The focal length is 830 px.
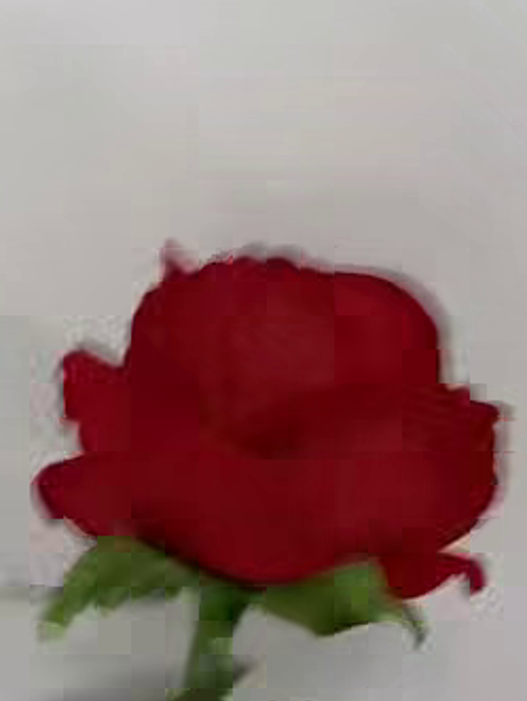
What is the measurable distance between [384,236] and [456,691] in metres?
0.138

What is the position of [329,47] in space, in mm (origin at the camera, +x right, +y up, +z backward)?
(20, 92, -248)

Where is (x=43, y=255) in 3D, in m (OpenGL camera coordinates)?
(-0.058, 0.025, -0.220)

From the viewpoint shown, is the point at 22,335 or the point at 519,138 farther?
the point at 519,138

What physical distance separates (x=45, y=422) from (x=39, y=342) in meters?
0.021

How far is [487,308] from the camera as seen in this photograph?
0.259 meters

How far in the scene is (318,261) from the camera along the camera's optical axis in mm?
243

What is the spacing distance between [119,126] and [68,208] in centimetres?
2.7

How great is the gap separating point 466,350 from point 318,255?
2.20 inches

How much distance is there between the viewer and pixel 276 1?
9.60 inches

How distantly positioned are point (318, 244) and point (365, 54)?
6.3cm

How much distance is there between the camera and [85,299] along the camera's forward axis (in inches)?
8.77

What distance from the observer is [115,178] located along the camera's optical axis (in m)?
0.227

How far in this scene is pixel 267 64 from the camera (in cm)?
24.2

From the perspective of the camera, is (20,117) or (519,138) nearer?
(20,117)

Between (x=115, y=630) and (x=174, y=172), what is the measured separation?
124mm

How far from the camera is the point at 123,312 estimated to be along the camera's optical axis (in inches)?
8.88

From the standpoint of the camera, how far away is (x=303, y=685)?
23.4cm

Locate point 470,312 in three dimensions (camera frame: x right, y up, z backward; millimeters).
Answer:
(65, 12, -257)

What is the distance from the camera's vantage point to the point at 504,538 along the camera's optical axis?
25.6 centimetres
